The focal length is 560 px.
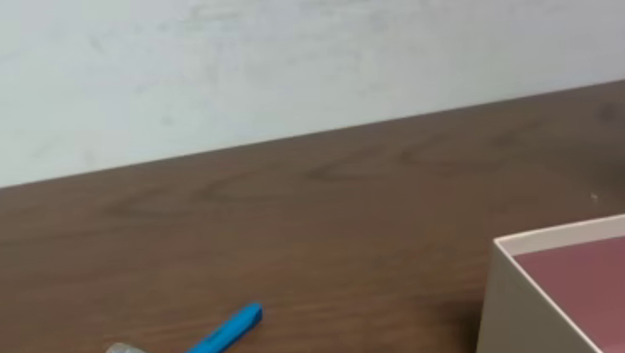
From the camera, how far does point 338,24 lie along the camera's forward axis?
60.0cm

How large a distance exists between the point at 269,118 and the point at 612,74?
0.428 m

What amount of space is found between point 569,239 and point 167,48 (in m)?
0.414

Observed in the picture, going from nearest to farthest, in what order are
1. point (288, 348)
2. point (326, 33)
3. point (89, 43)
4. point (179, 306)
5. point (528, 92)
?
1. point (288, 348)
2. point (179, 306)
3. point (89, 43)
4. point (326, 33)
5. point (528, 92)

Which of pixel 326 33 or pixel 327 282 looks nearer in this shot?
pixel 327 282

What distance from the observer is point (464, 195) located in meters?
0.507

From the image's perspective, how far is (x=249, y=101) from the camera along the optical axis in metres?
0.606

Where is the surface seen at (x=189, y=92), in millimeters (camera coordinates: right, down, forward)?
(-131, -88, 582)

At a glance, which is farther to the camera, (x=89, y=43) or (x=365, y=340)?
(x=89, y=43)

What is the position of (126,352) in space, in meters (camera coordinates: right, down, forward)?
(-0.109, 0.103, 0.308)

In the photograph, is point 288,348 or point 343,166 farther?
point 343,166

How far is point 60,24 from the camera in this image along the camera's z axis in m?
0.516

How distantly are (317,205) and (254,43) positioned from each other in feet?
0.630

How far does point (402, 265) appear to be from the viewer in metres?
0.417

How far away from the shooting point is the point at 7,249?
454mm

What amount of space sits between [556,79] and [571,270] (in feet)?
1.540

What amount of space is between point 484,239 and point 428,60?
0.272 meters

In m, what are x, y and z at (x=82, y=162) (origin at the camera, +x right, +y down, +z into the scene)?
(-0.250, -0.015, 0.578)

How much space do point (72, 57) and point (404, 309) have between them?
1.296 ft

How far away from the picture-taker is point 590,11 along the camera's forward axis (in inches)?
26.85

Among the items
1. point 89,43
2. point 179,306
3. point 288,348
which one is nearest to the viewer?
point 288,348

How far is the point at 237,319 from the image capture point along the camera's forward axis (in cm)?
35.2

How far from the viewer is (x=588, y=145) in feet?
1.908
